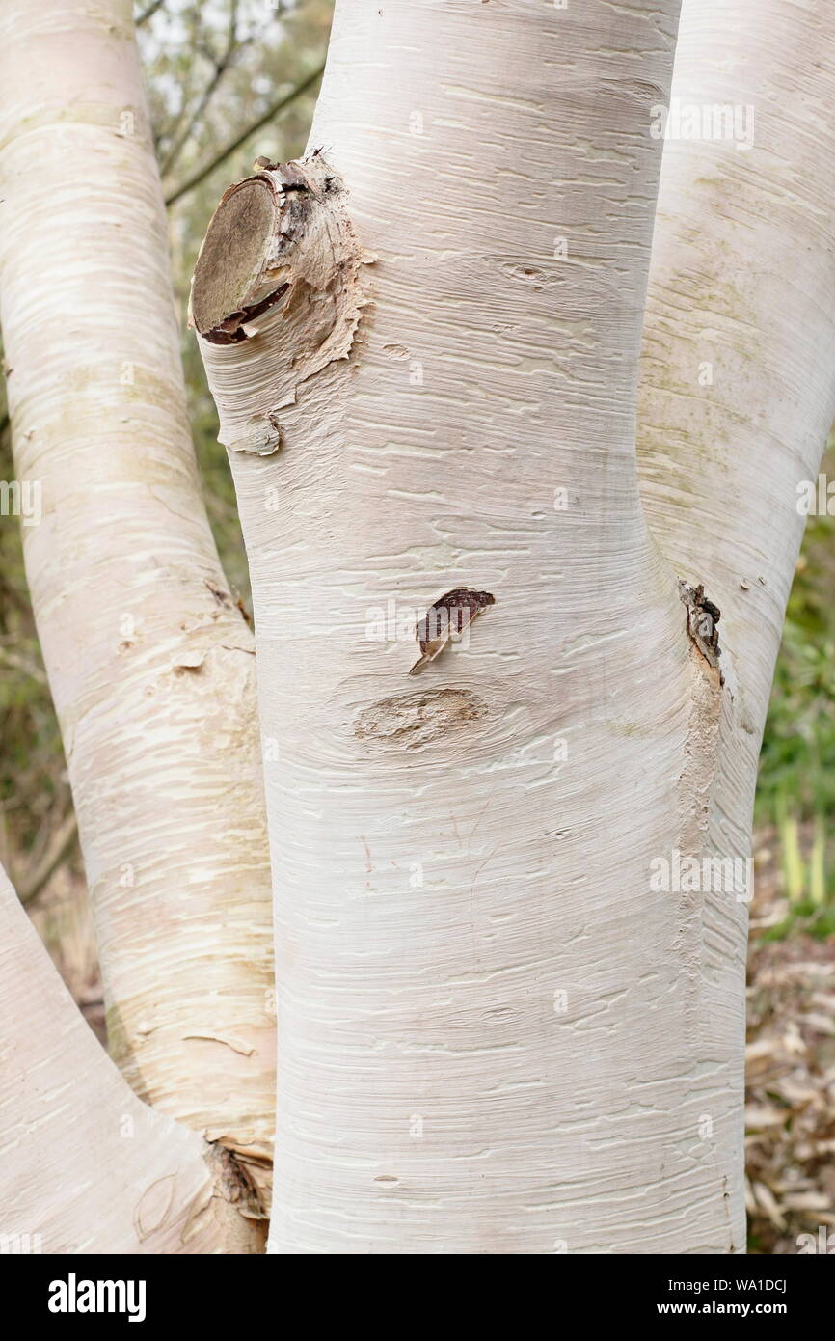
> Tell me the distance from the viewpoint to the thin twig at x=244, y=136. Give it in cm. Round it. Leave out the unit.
139
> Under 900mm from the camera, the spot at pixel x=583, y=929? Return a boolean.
true
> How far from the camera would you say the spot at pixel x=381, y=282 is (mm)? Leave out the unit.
592
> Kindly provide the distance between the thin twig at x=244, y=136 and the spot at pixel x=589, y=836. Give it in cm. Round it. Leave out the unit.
93
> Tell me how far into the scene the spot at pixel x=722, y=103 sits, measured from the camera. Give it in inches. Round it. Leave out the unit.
27
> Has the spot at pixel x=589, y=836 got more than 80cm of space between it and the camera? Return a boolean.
false
